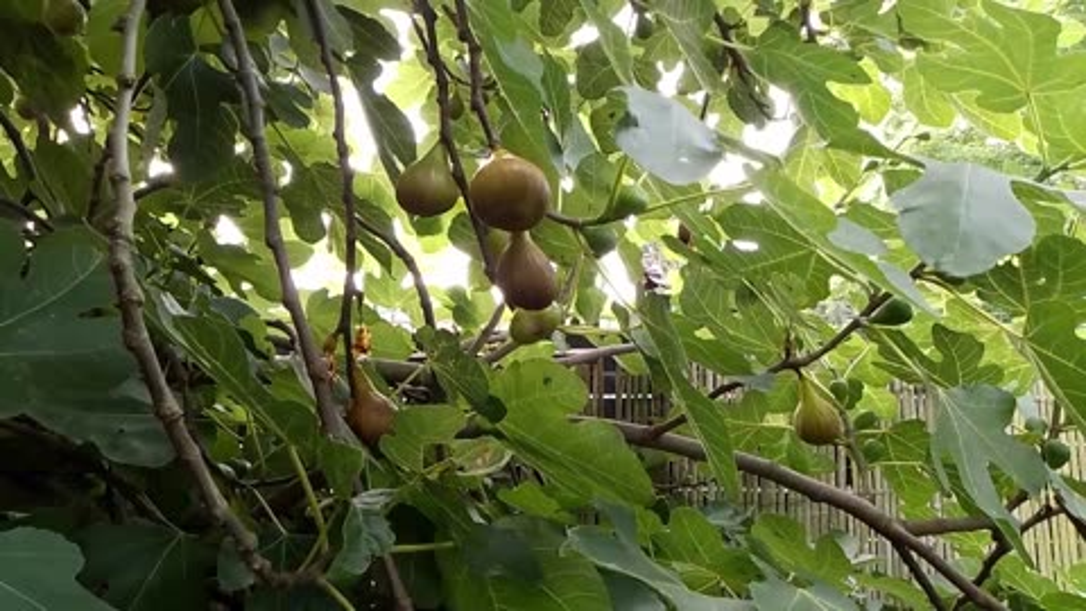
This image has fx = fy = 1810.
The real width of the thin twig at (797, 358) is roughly 0.3 inches.
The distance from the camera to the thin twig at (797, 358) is 55.5 inches.
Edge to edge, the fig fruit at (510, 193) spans 1.9 inches.
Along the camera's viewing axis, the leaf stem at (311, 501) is 40.5 inches out.
